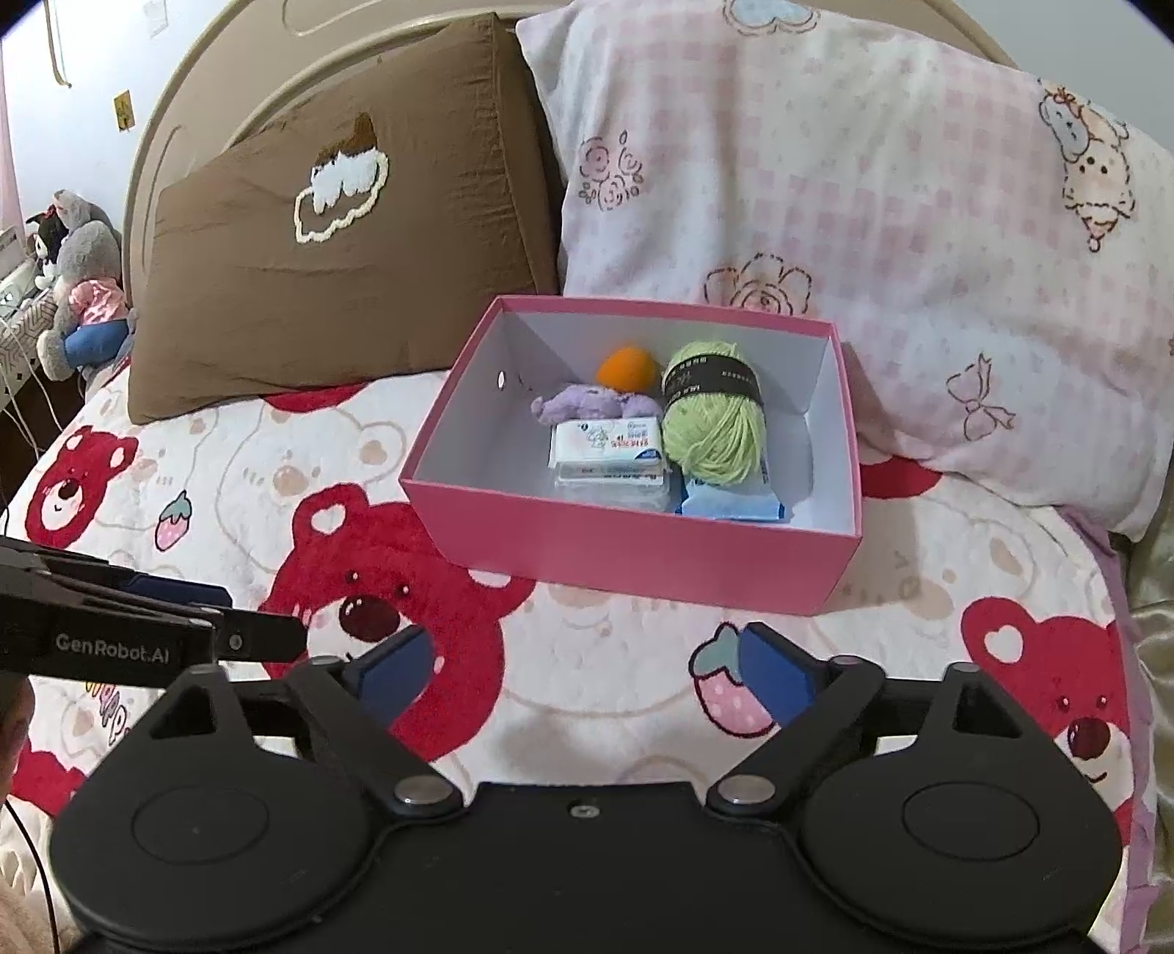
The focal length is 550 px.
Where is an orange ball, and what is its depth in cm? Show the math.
Pixel: (628, 366)
Endpoints: (623, 393), (632, 346)
Span in the image = √((632 − 623)² + (393 − 346)²) = 48 px
Physical span ≈ 4.1 cm
Depth = focal length × physical span ÷ span in the image = 550 × 4.1 ÷ 48 = 47.0 cm
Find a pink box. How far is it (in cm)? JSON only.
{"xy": [624, 544], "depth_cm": 32.9}
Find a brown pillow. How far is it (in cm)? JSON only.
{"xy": [330, 277], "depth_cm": 48.5}
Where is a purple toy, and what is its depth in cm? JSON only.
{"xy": [587, 404], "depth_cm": 42.3}
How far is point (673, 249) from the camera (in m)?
0.421
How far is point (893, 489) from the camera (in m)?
0.413
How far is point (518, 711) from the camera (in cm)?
34.5
